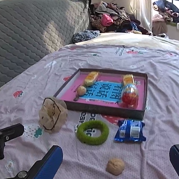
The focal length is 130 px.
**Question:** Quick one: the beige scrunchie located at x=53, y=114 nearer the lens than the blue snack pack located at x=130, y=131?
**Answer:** No

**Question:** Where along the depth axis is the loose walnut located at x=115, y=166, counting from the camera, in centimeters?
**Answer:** The camera is 20.4 centimeters from the loose walnut located at x=115, y=166.

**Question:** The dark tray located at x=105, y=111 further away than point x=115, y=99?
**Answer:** No

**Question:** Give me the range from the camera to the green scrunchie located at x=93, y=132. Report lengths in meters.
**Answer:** It's 0.319 meters away.

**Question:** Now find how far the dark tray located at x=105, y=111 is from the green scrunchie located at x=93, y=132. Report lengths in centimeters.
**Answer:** It's about 7.6 centimeters.

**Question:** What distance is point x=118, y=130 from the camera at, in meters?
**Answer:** Estimated at 0.284 meters.

